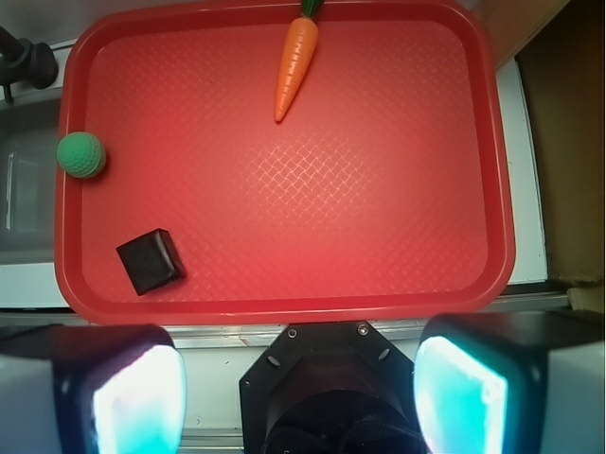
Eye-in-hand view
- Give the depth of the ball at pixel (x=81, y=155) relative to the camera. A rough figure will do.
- Depth: 27 centimeters.
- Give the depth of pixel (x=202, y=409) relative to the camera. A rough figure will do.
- Depth: 29 centimeters.
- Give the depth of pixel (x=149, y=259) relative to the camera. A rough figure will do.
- Depth: 26 centimeters.
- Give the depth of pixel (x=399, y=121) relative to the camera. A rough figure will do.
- Depth: 29 centimeters.
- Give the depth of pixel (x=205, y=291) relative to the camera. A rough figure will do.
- Depth: 28 centimeters.
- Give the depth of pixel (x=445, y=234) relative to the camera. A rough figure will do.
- Depth: 28 centimeters.
